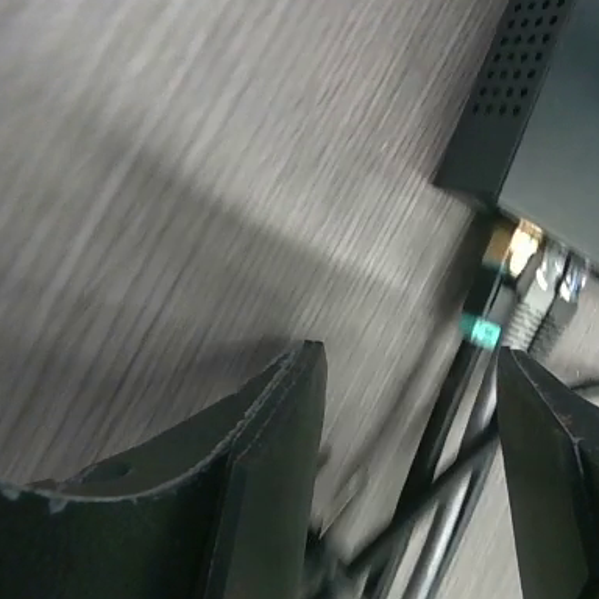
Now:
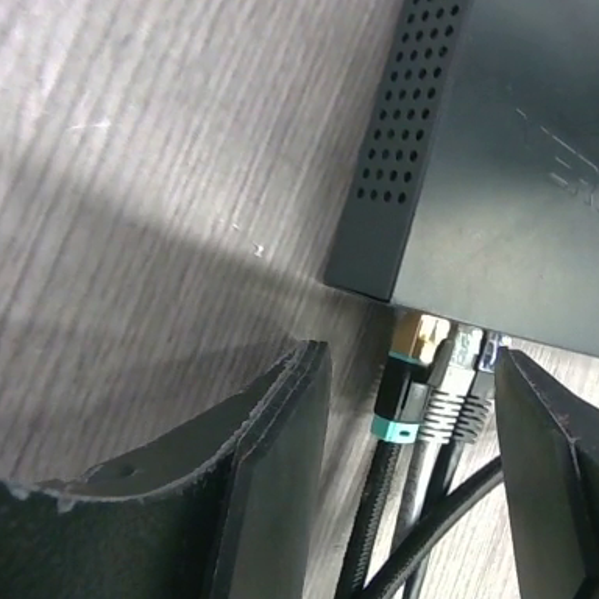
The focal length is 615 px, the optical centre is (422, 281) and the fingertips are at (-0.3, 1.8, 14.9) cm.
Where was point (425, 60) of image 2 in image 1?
out of view
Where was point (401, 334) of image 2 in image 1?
[496, 244]
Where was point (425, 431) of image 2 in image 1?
[506, 336]
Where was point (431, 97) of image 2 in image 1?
[551, 26]
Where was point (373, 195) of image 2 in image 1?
[488, 110]
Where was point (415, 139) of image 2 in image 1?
[534, 60]
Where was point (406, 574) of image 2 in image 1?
[468, 472]
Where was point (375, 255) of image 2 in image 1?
[485, 161]
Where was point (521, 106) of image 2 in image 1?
out of view
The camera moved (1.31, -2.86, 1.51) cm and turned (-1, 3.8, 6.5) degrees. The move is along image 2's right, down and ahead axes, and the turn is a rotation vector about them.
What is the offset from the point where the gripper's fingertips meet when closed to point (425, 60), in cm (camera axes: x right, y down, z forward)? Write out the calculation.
Match in image 1: out of view, so can't triangulate
Estimated depth ≈ 14.2 cm
Right of the camera = (x - centre x) · depth / focal length = (425 - 422) · 14.2 / 615 = 0.1 cm
Down from the camera = (y - centre y) · depth / focal length = (60 - 281) · 14.2 / 615 = -5.1 cm
Offset = (right, down, depth) - fingertips = (0.1, -5.1, 14.2) - (-0.3, 1.8, 14.9) = (0.4, -6.9, -0.7) cm
Between the fingers? no
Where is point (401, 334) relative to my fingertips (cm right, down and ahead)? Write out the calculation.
Match in image 1: (496, 244)
Lens distortion: small
Corrected for the turn = (496, 244) rotated by (1, -3.8, -6.5) degrees = (450, 228)
Parallax in y = 228 - 334 = -106 px
Pixels from centre = 228 - 281 = -53 px
Depth = (focal length · move down - pixels from centre · move ahead) / parallax = (615 · (-2.86) - (-53) · 1.51) / (-106) = (-1758.9 - (-80.03)) / (-106) = -1678.87 / (-106) = 15.8 cm
Right of the camera = (x - centre x) · depth / focal length = (401 - 422) · 15.8 / 615 = -0.5 cm
Down from the camera = (y - centre y) · depth / focal length = (334 - 281) · 15.8 / 615 = 1.4 cm
Offset = (right, down, depth) - fingertips = (-0.5, 1.4, 15.8) - (-0.3, 1.8, 14.9) = (-0.2, -0.4, 0.9) cm
Between the fingers? maybe
